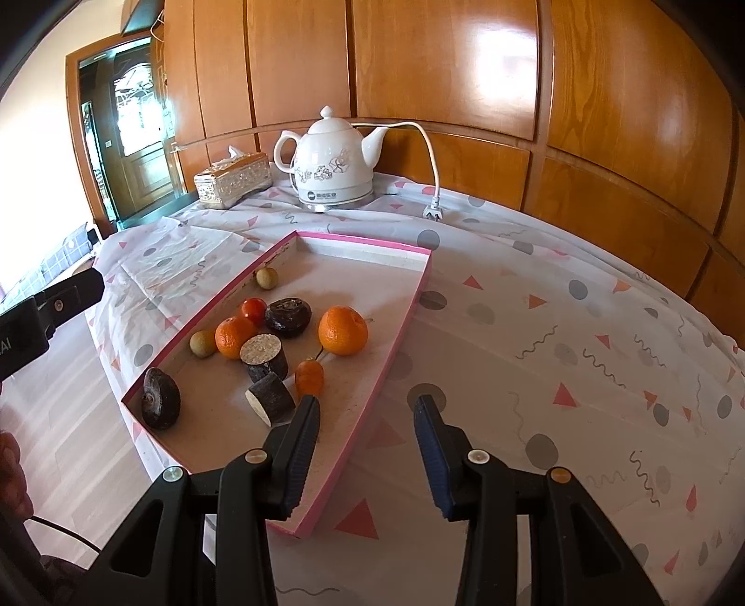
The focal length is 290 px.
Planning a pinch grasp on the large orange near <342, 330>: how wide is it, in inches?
1.6in

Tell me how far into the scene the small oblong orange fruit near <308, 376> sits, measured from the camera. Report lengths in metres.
0.205m

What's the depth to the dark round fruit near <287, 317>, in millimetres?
248mm

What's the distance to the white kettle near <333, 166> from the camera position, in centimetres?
43.5cm

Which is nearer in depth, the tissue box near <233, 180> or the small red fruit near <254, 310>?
The small red fruit

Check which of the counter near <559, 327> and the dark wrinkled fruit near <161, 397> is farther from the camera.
The counter

